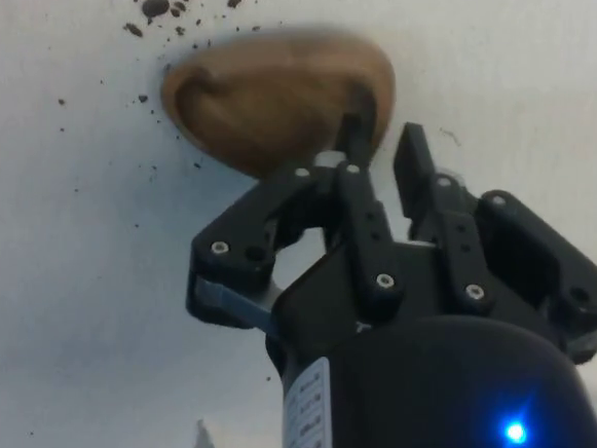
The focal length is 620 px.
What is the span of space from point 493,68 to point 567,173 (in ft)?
0.276

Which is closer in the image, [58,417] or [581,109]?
[581,109]

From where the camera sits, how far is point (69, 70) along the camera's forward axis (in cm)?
27.2

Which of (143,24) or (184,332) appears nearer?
(143,24)

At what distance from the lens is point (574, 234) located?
0.372m

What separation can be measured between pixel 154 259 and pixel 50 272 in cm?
5.7

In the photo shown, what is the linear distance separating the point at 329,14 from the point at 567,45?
11.3cm

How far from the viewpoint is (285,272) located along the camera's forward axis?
0.368m

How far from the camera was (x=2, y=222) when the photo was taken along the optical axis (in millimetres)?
320

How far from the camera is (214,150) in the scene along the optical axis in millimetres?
282

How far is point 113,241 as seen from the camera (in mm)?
337

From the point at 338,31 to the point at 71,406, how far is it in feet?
1.019

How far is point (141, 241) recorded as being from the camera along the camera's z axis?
339 mm

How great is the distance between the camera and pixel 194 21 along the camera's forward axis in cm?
26.4

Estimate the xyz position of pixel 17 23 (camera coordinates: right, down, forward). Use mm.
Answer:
(-113, -81, 257)

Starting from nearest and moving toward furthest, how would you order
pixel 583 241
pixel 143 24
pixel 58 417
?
pixel 143 24, pixel 583 241, pixel 58 417

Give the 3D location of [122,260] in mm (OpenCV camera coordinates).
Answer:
(-97, 20, 346)

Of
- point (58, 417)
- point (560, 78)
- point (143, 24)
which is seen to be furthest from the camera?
point (58, 417)

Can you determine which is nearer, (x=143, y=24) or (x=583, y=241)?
(x=143, y=24)

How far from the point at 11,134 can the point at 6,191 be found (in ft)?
0.113

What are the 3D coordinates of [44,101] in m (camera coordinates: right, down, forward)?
(-0.112, -0.054, 0.280)

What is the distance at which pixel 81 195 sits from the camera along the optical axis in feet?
1.034

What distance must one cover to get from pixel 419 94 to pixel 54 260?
0.691 ft
